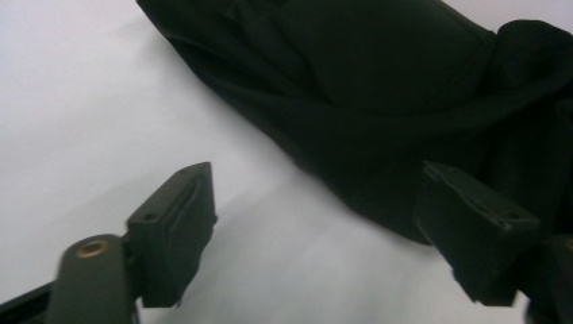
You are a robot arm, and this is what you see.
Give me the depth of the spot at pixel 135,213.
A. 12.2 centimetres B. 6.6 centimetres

B

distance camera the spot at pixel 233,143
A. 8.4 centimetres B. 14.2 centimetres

B

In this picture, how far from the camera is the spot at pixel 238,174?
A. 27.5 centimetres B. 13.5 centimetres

B

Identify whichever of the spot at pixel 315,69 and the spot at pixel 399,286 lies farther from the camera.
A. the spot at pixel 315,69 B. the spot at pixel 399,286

A

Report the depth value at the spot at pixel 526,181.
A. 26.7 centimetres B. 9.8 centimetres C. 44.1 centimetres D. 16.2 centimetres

D

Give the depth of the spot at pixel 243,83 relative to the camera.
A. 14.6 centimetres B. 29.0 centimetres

A

